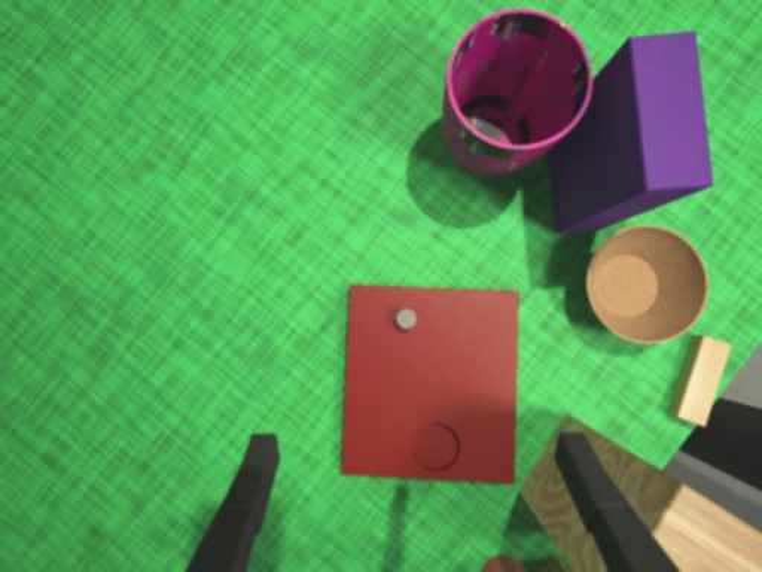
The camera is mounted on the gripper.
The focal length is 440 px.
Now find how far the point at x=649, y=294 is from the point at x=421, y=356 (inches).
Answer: ~6.9 inches
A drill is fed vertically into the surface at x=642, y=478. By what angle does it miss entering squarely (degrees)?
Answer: ~90°
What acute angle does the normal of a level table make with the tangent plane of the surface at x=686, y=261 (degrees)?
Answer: ~26°
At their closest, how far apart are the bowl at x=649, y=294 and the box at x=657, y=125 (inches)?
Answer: ~0.2 inches
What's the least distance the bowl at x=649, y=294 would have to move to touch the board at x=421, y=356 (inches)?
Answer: ~1.8 inches
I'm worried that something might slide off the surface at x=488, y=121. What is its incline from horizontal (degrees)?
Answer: ~0°
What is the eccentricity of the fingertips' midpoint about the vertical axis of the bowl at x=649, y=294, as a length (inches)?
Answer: ~6.9 inches
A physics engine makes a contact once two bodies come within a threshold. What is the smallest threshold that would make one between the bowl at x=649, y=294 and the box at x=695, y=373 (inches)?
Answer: ~1.0 inches
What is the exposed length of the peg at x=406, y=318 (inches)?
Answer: ~0.4 inches
